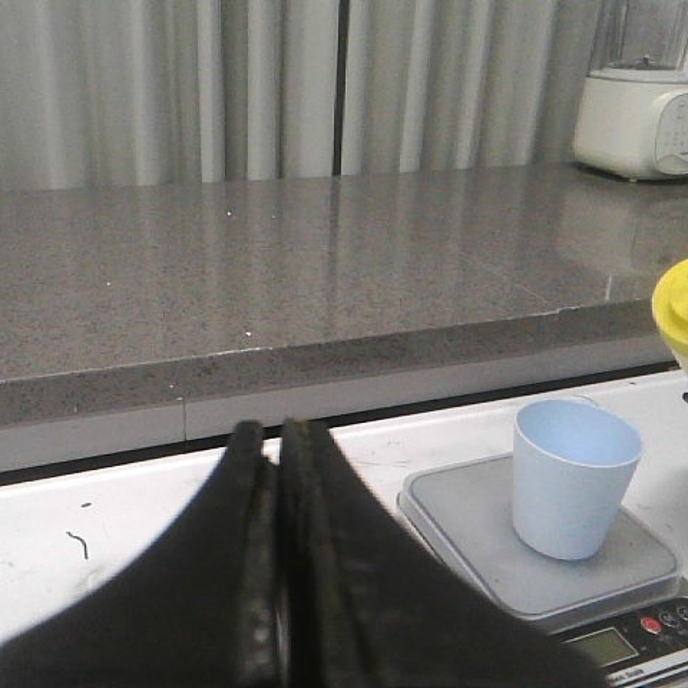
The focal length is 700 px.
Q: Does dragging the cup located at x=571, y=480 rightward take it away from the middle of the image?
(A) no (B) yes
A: B
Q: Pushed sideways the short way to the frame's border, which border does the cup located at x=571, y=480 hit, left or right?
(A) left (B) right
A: B
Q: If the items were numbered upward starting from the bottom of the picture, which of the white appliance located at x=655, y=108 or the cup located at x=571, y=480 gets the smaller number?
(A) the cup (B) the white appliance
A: A
